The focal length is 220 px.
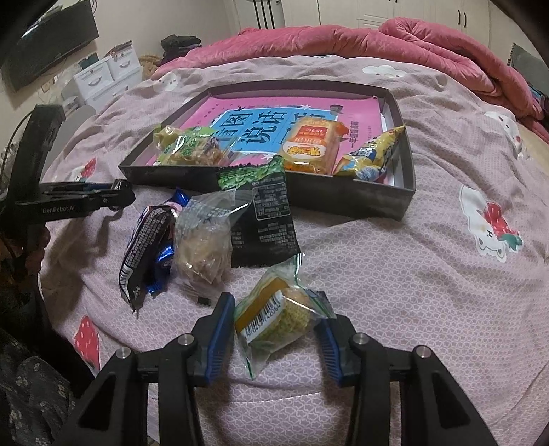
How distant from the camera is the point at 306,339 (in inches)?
4.07

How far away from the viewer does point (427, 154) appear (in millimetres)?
182

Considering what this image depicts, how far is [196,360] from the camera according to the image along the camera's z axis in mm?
64

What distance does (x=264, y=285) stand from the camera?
0.341ft

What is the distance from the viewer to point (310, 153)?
16.3cm

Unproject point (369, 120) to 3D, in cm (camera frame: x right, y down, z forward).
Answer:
(11.6, -12.9, 23.0)

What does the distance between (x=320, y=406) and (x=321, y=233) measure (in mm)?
106

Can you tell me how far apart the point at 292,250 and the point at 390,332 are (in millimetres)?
79

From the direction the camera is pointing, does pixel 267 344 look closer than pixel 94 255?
Yes

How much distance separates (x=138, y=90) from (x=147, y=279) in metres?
0.617

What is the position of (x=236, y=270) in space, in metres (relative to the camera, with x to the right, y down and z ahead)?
(-0.026, 0.032, 0.144)

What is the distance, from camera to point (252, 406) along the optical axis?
0.270 feet

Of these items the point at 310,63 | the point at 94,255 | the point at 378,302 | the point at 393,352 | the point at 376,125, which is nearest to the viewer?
the point at 393,352

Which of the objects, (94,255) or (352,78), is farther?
(352,78)

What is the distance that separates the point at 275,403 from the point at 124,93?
2.483 feet

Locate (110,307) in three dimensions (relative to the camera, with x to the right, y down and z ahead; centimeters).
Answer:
(-13.6, 6.7, 13.2)

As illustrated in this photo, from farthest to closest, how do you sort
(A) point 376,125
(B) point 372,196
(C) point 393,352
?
(A) point 376,125
(B) point 372,196
(C) point 393,352

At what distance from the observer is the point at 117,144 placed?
1.078 feet

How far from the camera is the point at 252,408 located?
82mm

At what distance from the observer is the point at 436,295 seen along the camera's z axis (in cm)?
10.4

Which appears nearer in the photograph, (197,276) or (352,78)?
(197,276)

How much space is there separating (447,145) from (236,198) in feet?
0.778

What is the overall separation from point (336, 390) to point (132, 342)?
0.136 metres
